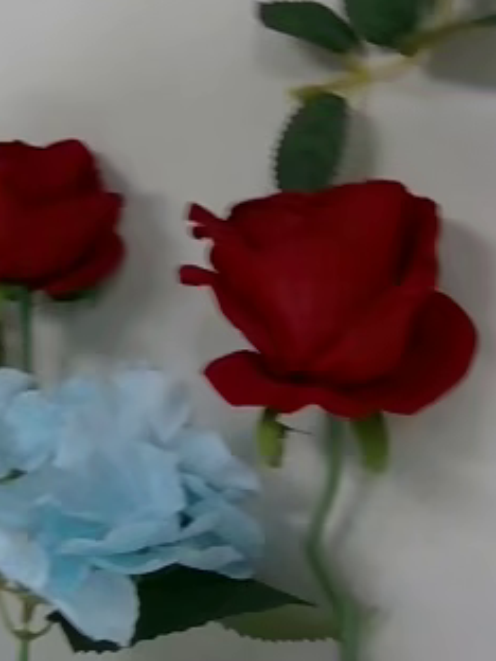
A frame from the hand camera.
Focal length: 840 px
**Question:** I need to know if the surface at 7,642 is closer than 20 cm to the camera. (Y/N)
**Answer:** N

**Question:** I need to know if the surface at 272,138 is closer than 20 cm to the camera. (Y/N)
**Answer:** N

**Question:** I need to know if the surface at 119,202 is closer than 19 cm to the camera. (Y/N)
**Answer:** N

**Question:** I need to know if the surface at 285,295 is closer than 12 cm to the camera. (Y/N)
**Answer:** N

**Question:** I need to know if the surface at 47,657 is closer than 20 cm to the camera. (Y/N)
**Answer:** N

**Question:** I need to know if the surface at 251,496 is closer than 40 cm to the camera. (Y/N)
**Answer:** Y

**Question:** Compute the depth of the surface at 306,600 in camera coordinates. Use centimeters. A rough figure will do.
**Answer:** 29

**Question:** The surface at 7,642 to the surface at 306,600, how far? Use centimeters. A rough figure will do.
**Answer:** 18

